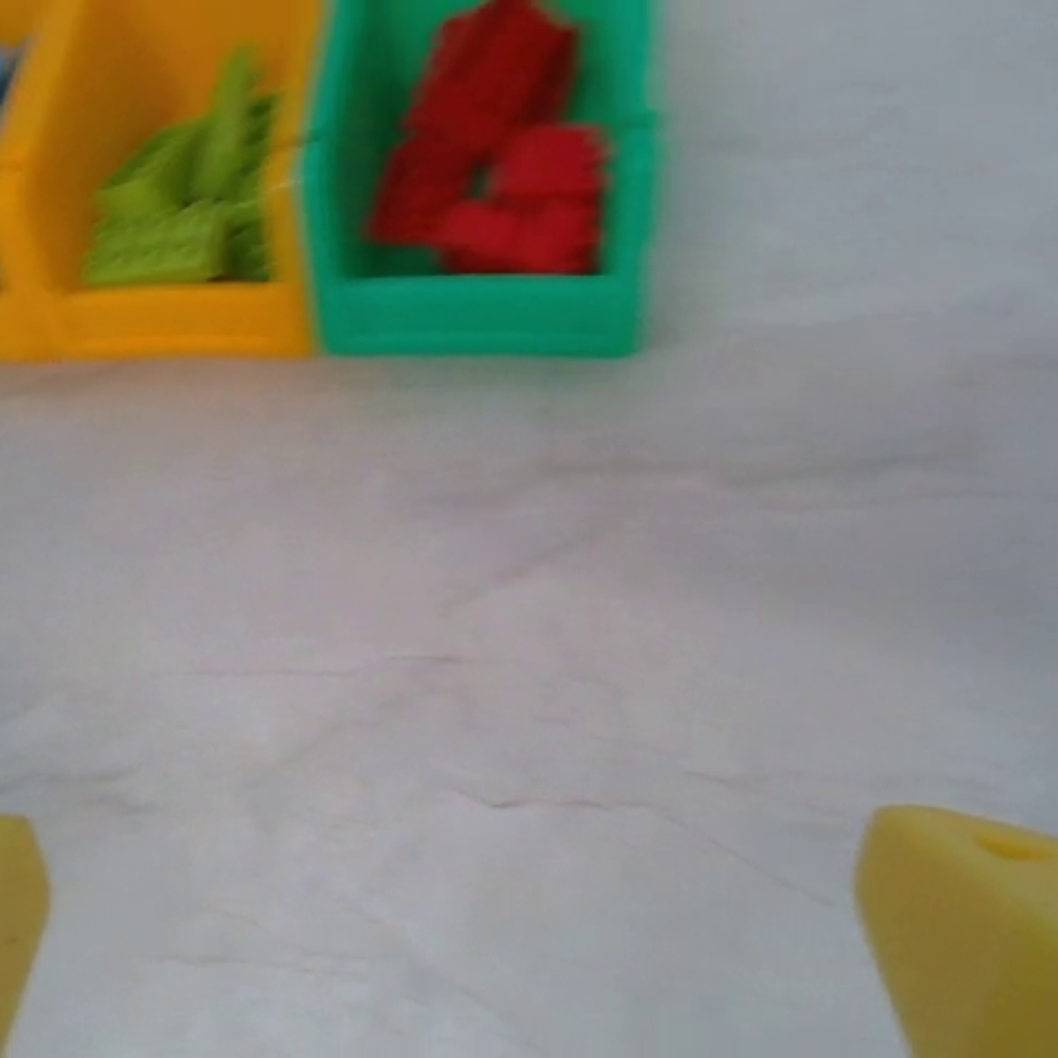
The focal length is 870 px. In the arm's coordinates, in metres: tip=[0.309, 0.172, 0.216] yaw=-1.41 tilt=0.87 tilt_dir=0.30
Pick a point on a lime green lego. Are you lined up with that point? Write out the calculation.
Lime green lego: pixel (173, 247)
Going straight down, the gripper lands at: (554, 883)
Gap right in the picture ≈ -0.138 m
Gap up in the picture ≈ 0.242 m
Picture right, in the arm's axes = (cos(yaw), sin(yaw)) = (cos(-1.41), sin(-1.41)) = (0.160, -0.987)
Picture up, in the arm's axes = (-sin(yaw), cos(yaw)) = (0.987, 0.160)
Move = gap right * picture right + gap up * picture up = -0.138 * (0.160, -0.987) + 0.242 * (0.987, 0.160) = (0.217, 0.175) m
Goal = tip + move = (0.309, 0.172) + (0.217, 0.175) = (0.526, 0.347) m
Length of the move = sqrt(0.217^2 + 0.175^2) = 0.279 m
Lined up (within 0.02 m)? 0.279 >= 0.02, so no
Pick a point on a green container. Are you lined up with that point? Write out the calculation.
Green container: pixel (389, 303)
Going straight down, the gripper lands at: (554, 883)
Gap right in the picture ≈ -0.046 m
Gap up in the picture ≈ 0.199 m
Picture right, in the arm's axes = (cos(yaw), sin(yaw)) = (cos(-1.41), sin(-1.41)) = (0.160, -0.987)
Picture up, in the arm's axes = (-sin(yaw), cos(yaw)) = (0.987, 0.160)
Move = gap right * picture right + gap up * picture up = -0.046 * (0.160, -0.987) + 0.199 * (0.987, 0.160) = (0.189, 0.077) m
Goal = tip + move = (0.309, 0.172) + (0.189, 0.077) = (0.498, 0.249) m
Length of the move = sqrt(0.189^2 + 0.077^2) = 0.204 m
Lined up (within 0.02 m)? 0.204 >= 0.02, so no
